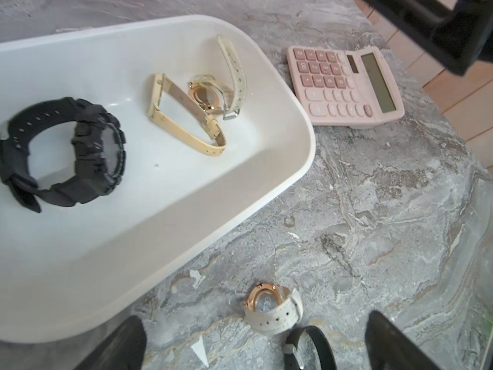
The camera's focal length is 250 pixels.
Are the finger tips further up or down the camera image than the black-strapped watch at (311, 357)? up
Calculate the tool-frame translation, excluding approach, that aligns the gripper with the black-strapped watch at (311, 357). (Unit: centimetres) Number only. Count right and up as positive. [4.8, -13.5]
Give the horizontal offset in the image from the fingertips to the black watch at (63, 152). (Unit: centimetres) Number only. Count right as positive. -14.8
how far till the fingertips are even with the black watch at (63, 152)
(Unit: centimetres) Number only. 12.2
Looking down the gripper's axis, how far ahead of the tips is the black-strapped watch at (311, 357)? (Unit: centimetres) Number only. 6.7
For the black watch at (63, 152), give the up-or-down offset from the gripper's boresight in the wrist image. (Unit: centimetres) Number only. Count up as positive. 1.7
